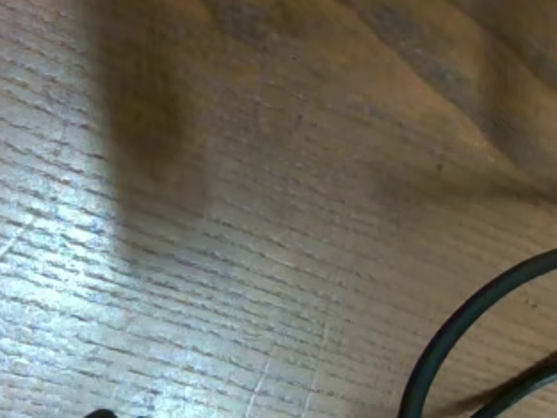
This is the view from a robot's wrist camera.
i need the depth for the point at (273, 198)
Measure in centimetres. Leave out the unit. 13.6
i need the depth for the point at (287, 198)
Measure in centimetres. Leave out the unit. 13.6
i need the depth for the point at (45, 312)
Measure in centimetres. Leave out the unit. 13.9
